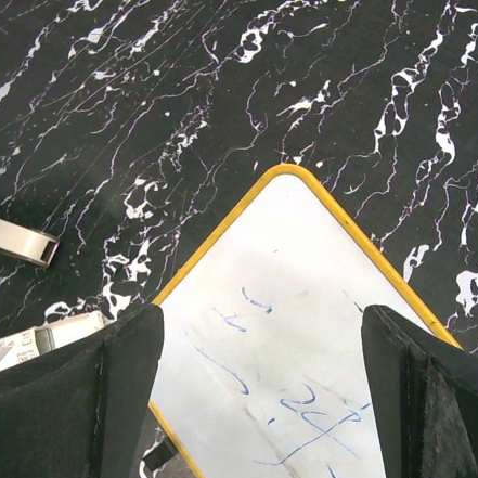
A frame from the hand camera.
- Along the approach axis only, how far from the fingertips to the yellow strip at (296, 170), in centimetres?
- Close to 11.4 centimetres.
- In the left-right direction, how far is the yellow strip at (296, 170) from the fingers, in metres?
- 0.016 metres to the right or so.
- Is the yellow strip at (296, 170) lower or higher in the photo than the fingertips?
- The yellow strip at (296, 170) is higher in the photo.
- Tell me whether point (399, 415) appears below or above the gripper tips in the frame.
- In the frame, point (399, 415) is below the gripper tips.
